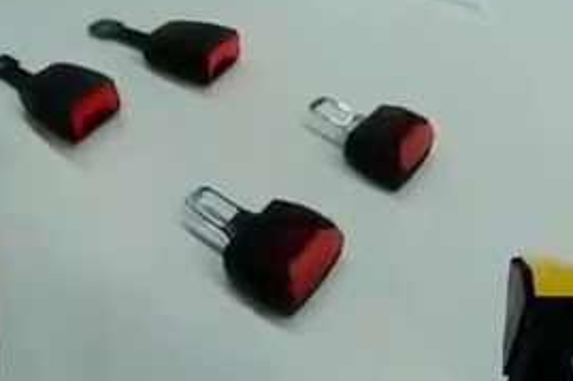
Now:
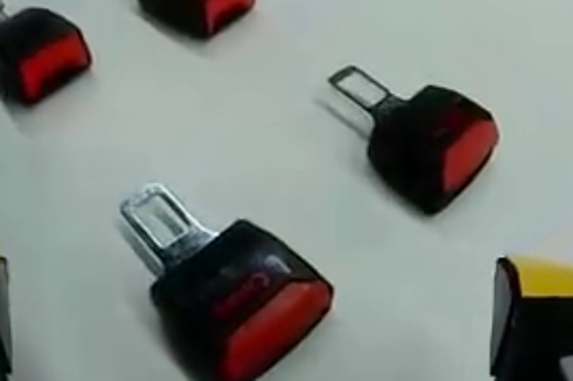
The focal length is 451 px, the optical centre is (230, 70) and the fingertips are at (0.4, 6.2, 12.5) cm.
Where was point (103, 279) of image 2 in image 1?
[172, 257]
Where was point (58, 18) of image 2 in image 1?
[88, 70]
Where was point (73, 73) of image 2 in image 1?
[107, 115]
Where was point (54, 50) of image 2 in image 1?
[93, 96]
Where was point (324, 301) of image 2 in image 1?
[339, 246]
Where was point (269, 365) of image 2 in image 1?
[308, 295]
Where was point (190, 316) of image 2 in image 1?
[257, 259]
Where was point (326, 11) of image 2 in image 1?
[295, 58]
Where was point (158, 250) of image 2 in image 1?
[220, 226]
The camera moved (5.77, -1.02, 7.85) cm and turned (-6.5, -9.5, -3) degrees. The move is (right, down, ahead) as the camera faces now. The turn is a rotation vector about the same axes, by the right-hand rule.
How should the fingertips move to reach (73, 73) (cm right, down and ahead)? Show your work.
In image 1: (107, 115)
Lens distortion: small
Corrected for the turn = (107, 115) rotated by (6.5, 9.5, 3) degrees = (184, 59)
Parallax in x = 184 - 73 = 111 px
Pixels from centre = 184 - 230 = -46 px
Depth = (focal length × move right - pixels from centre × move ahead) / parallax = (451 × 5.77 - (-46) × 7.85) / 111 = (2602.27 - (-361.1)) / 111 = 2963.37 / 111 = 26.7 cm
Right of the camera ≈ -9.7 cm
Down from the camera ≈ 0.2 cm
From the fingertips = (right, down, depth) - fingertips = (-9.7, 0.2, 26.7) - (0.4, 6.2, 12.5) = (-10.1, -6.0, 14.2) cm
Between the fingers? no
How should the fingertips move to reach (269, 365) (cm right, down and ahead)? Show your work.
In image 1: (308, 295)
Lens distortion: too large to triangulate
Depth ≈ 13.3 cm
Right of the camera ≈ 1.4 cm
Down from the camera ≈ 10.3 cm
From the fingertips = (right, down, depth) - fingertips = (1.4, 10.3, 13.3) - (0.4, 6.2, 12.5) = (1.0, 4.1, 0.8) cm
Between the fingers? no
